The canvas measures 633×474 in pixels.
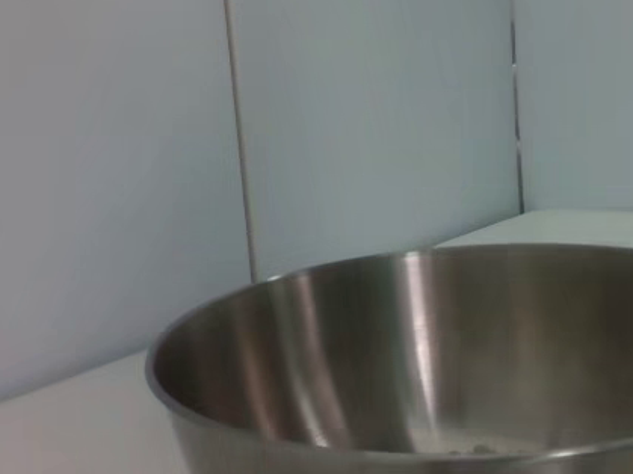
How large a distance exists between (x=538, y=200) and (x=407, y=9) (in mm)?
287

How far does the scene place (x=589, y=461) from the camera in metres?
0.210

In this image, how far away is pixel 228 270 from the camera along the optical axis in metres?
0.692

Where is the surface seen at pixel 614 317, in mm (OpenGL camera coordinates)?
(124, -34, -381)

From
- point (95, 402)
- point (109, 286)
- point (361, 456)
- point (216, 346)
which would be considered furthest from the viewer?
point (109, 286)

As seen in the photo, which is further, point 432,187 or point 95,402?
point 432,187

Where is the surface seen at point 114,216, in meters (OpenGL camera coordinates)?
(-0.133, 0.014, -0.611)

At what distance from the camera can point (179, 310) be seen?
659 mm

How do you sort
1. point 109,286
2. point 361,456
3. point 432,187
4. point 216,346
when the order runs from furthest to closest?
point 432,187 > point 109,286 > point 216,346 > point 361,456

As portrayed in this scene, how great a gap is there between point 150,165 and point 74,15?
10.9cm

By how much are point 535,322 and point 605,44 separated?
58.3 centimetres

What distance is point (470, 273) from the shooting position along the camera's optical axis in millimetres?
415

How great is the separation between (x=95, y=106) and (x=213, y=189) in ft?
0.374

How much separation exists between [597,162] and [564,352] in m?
0.591

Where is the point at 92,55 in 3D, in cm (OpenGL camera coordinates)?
(-14.1, 11.6, -59.0)

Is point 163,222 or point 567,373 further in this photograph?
point 163,222

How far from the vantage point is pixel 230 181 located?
685mm

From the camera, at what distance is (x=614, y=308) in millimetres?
382

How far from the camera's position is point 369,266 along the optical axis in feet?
1.353

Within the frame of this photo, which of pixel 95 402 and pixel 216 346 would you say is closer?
pixel 216 346

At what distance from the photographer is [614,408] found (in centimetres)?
37.3

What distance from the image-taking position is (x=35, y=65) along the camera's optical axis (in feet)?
1.840

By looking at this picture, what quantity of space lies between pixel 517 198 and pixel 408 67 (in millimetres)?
245
